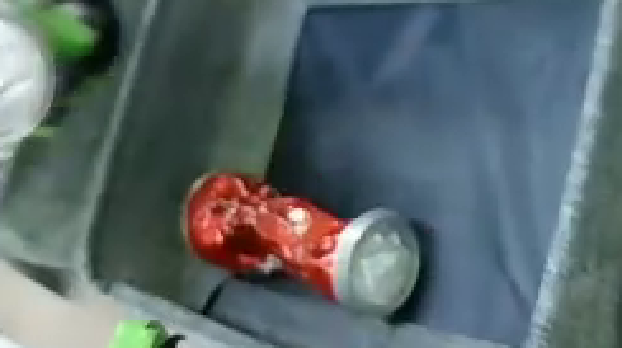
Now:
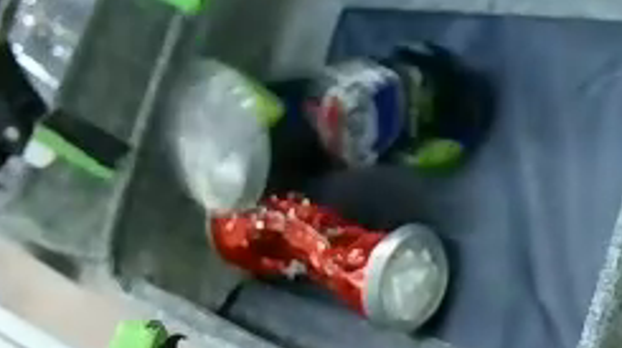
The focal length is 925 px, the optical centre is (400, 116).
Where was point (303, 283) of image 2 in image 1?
[279, 278]
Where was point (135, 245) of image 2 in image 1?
[113, 249]
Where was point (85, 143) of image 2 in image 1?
moved
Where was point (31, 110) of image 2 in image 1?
moved
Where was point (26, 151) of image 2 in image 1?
moved
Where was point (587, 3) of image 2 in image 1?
out of view
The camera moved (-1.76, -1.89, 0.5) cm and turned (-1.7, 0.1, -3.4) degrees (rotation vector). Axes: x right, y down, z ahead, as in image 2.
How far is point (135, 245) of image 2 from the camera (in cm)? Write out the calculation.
In image 1: (113, 249)
Lens distortion: too large to triangulate
Depth by eye ≈ 47.7 cm
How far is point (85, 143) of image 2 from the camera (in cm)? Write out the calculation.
In image 1: it moved, so can't triangulate
Depth by eye ≈ 35.7 cm
